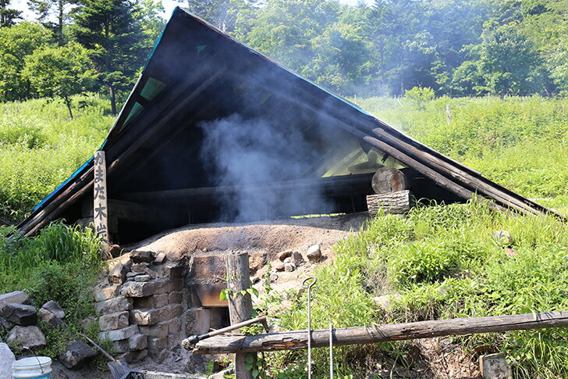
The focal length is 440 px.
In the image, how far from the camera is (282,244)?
614 cm

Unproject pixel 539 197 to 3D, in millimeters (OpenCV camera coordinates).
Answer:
(5618, 172, 9703)

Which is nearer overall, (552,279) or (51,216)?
(552,279)

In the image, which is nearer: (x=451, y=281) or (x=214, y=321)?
(x=451, y=281)

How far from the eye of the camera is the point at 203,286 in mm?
6094

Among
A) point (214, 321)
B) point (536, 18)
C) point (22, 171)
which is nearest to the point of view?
point (214, 321)

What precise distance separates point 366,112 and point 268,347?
3.56 m

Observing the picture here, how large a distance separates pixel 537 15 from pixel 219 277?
48.8 m

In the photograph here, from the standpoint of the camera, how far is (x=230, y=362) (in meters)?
4.51

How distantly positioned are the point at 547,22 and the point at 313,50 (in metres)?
21.3

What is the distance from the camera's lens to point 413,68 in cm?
4066

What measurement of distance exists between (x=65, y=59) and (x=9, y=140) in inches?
487

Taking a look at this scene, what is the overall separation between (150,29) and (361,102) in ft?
74.3

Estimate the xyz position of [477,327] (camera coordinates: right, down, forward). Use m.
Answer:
(1.54, 1.10, 3.50)

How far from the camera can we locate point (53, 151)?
14.2 m

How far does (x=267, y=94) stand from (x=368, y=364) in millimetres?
5075

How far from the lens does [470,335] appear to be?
3953 millimetres

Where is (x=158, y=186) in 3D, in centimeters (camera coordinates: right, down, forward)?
(-252, -6, 888)

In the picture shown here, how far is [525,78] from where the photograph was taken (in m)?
33.3

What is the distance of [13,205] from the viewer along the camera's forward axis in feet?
35.4

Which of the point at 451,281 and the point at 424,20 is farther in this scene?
the point at 424,20

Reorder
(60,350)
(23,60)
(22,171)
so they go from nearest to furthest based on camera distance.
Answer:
(60,350), (22,171), (23,60)

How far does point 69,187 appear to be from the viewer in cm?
694
